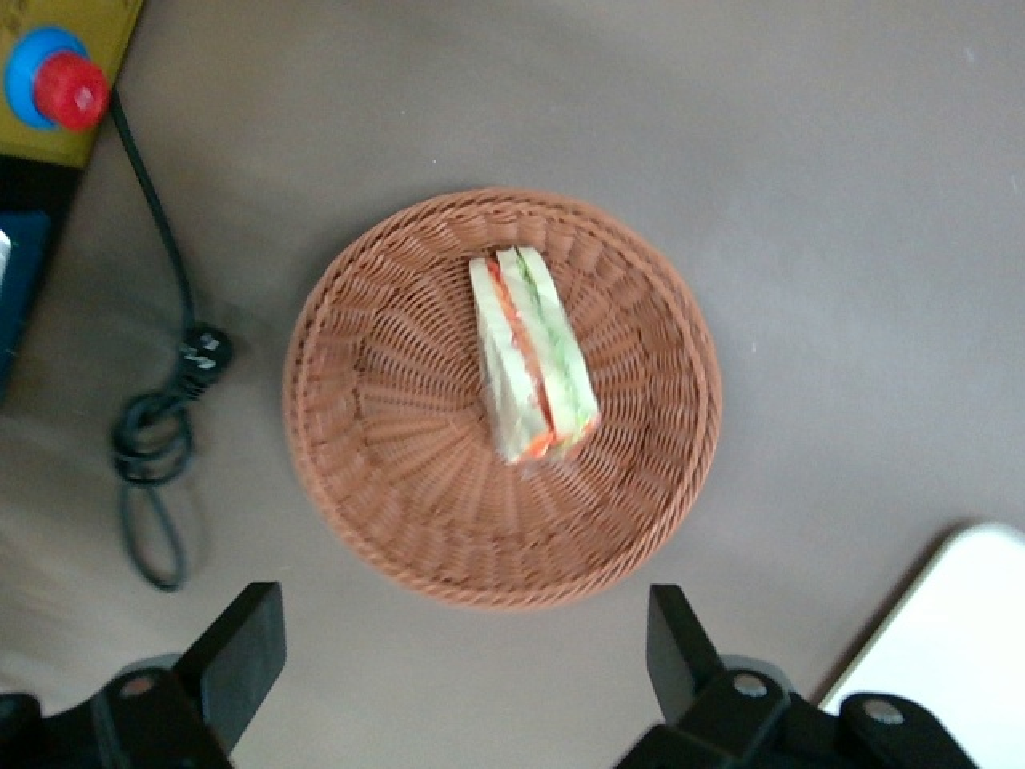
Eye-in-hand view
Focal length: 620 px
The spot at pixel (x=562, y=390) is 11.5 cm above the tabletop.
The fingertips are 30.9 cm off the tabletop.
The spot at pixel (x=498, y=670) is 0.0 cm above the tabletop.
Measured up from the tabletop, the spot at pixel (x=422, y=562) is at 4.3 cm.
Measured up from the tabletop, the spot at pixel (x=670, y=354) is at 3.6 cm.
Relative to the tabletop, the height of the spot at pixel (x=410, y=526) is 2.7 cm.
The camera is 45.6 cm above the tabletop.
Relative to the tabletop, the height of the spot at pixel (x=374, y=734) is 0.0 cm.
